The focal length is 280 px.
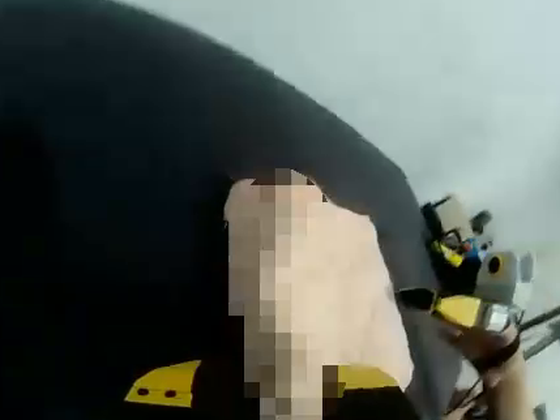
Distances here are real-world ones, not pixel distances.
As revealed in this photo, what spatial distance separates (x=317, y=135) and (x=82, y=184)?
1.033ft

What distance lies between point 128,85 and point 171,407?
19.6 cm

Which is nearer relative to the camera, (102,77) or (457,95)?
(102,77)

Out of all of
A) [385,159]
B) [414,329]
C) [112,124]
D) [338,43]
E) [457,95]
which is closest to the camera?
[112,124]

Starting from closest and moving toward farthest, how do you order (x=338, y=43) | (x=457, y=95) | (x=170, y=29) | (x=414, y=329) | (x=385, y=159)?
(x=170, y=29)
(x=414, y=329)
(x=338, y=43)
(x=457, y=95)
(x=385, y=159)

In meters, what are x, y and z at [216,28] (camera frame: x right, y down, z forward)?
(-0.088, -0.275, 0.339)

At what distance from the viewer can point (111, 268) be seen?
104 mm

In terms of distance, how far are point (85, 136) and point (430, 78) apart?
65.0 centimetres

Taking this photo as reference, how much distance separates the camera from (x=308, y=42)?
408 millimetres

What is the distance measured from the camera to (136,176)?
13.6 centimetres

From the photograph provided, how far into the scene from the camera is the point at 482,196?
1290mm

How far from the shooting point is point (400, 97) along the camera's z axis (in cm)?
56.4

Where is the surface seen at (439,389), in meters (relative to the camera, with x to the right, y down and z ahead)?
(0.304, 0.314, 0.364)

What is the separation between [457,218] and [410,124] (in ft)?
2.505

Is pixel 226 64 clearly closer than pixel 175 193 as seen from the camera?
No

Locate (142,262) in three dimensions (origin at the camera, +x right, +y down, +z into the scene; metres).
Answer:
(-0.065, 0.024, 0.117)

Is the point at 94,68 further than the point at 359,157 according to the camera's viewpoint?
No

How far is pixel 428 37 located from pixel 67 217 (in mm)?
604

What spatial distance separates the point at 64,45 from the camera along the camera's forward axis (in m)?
0.131

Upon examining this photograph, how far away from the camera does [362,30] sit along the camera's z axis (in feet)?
1.296

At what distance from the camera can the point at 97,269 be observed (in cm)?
9.9

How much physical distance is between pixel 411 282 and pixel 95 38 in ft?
1.731

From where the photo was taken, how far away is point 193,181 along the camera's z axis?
0.167 metres
